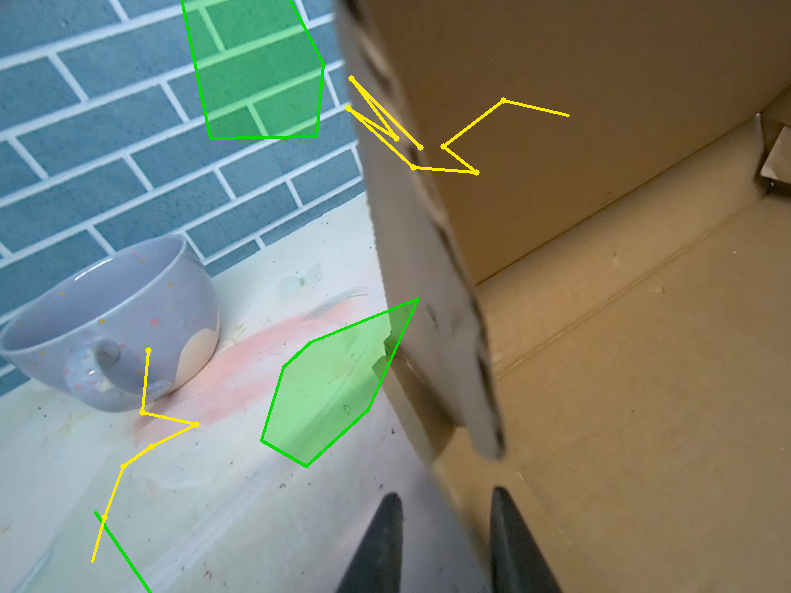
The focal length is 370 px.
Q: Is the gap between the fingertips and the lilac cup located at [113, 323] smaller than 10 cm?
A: nope
